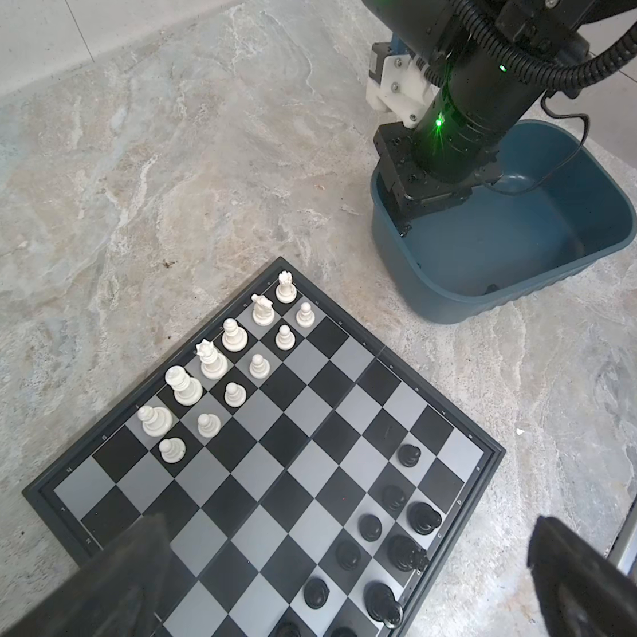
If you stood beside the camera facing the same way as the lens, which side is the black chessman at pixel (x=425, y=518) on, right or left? right
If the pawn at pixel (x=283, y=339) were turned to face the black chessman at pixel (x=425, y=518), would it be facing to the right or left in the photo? right
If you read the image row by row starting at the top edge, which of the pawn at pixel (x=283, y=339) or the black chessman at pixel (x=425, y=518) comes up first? the pawn
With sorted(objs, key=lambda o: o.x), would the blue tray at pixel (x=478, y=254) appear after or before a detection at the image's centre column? after
